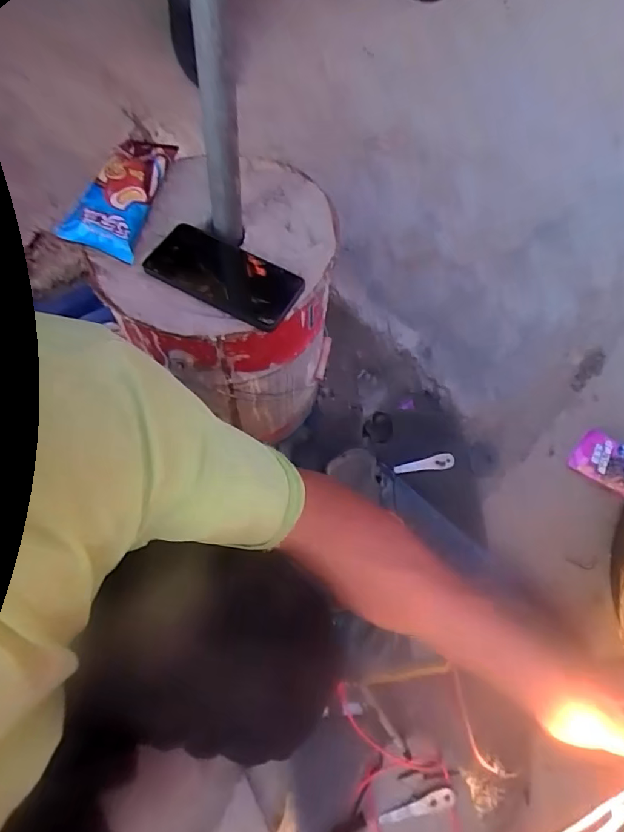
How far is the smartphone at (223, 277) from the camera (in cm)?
52.2
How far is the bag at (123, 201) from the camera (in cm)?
56.0
